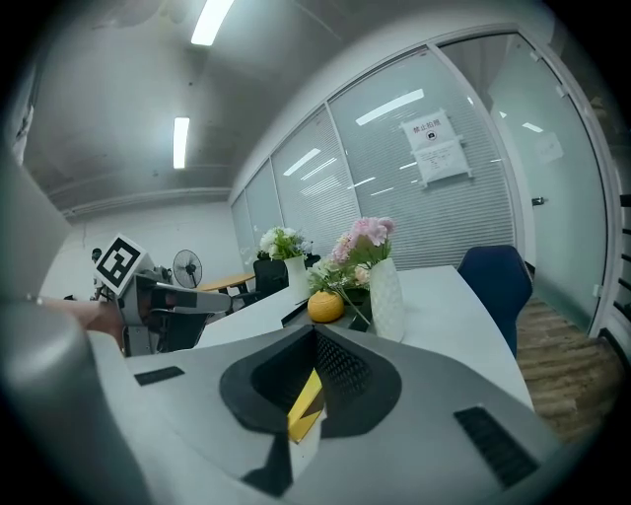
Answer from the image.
The range from the camera to the surface at (x=409, y=188) is 90 centimeters.
The surface at (x=343, y=336) appears at a camera distance of 9 centimeters.
The range from the camera to the surface at (x=256, y=141) is 217 centimeters.
